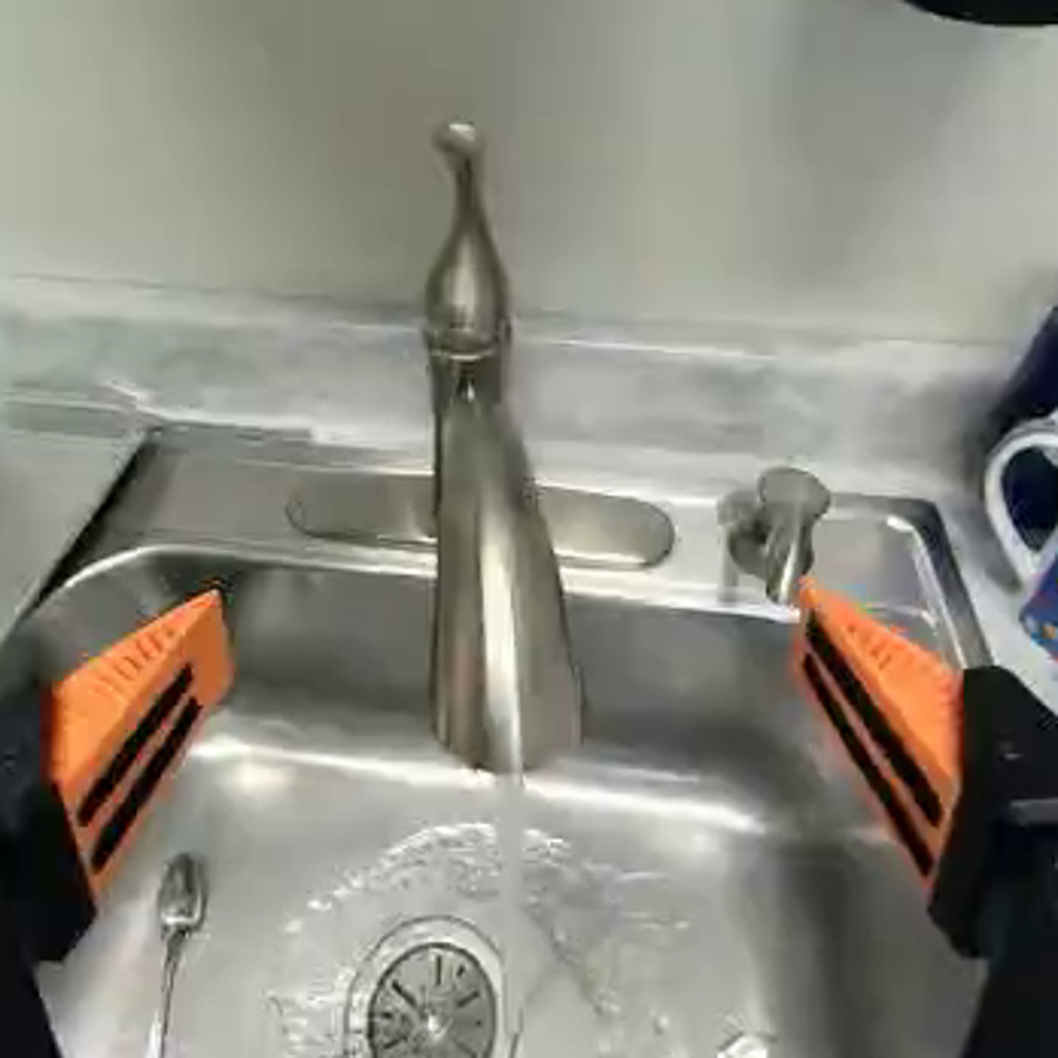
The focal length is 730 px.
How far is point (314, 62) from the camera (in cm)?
39.6
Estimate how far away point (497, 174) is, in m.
0.431
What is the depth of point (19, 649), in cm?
43.2
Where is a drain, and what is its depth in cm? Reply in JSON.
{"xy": [427, 998], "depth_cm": 49.5}
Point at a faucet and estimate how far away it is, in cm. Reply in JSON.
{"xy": [509, 703], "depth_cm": 22.5}
